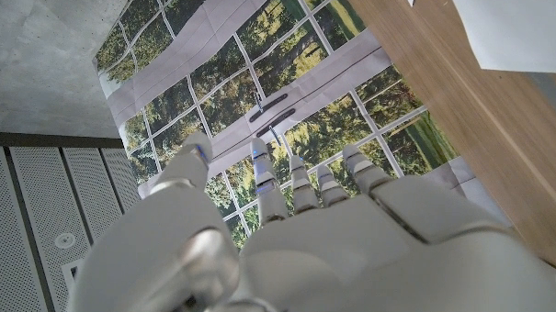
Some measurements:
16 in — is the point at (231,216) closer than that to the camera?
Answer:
no
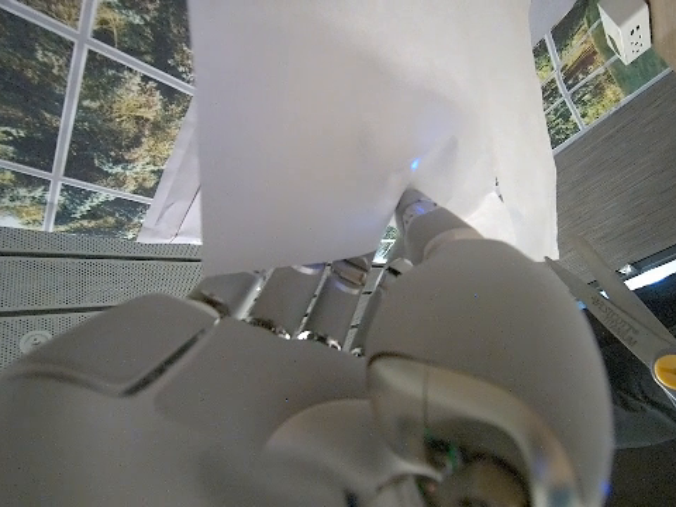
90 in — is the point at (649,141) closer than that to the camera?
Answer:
yes
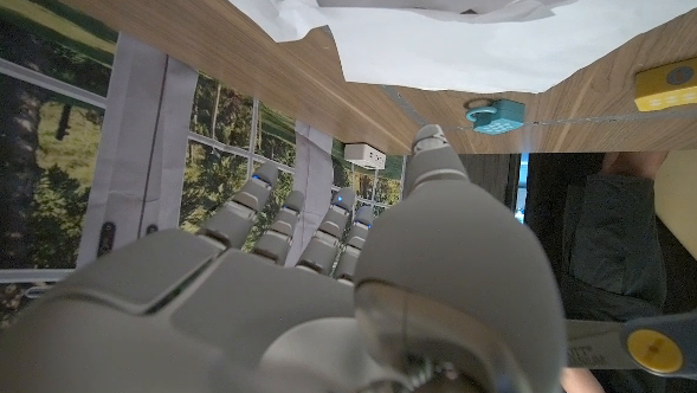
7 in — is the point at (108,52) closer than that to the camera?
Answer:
no
